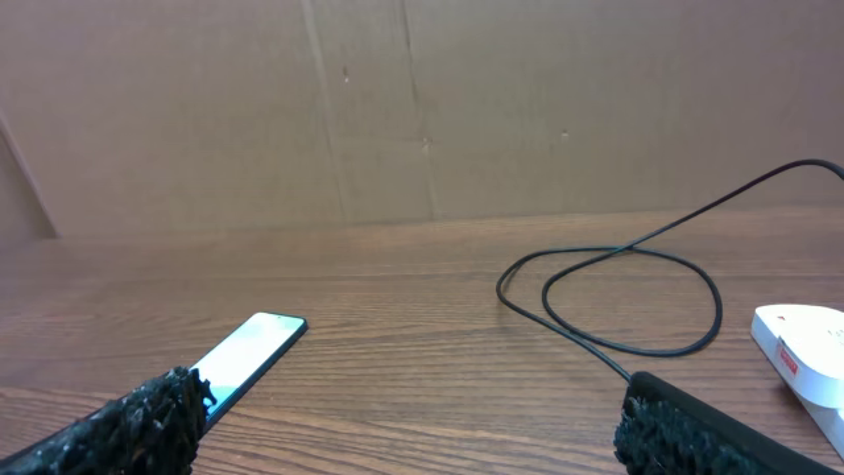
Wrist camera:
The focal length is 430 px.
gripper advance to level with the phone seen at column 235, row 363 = 10 in
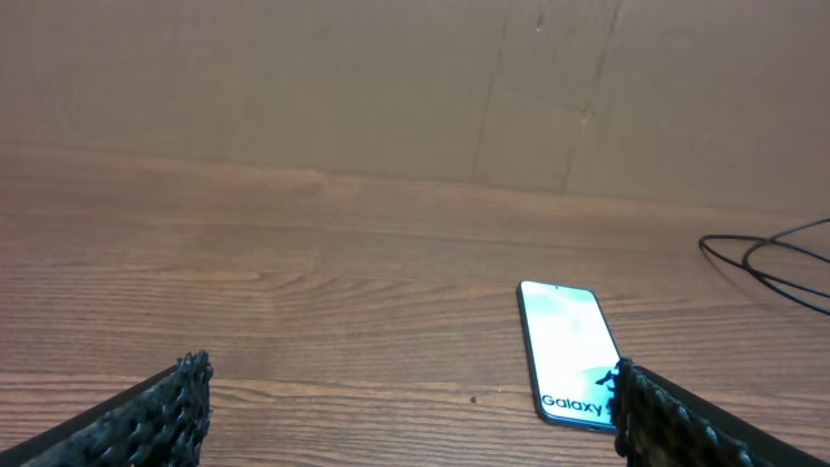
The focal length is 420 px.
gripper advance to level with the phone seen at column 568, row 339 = 8 in
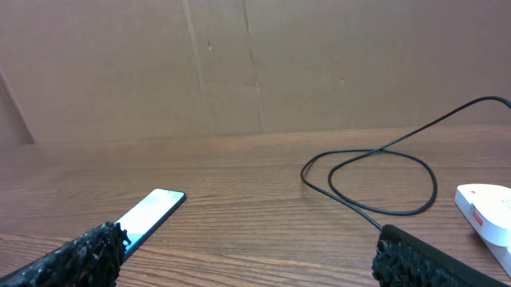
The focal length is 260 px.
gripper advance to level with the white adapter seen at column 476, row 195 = 7 in
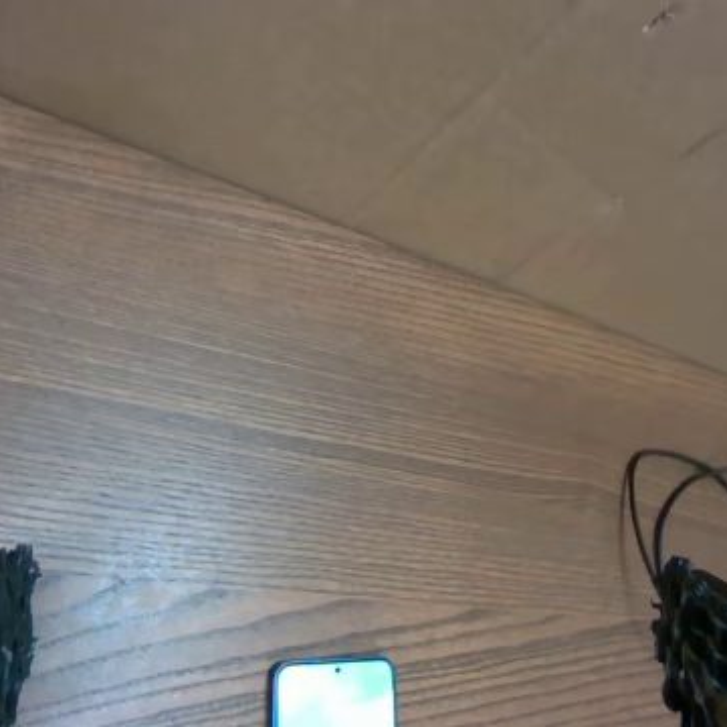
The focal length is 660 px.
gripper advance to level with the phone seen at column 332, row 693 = 7 in
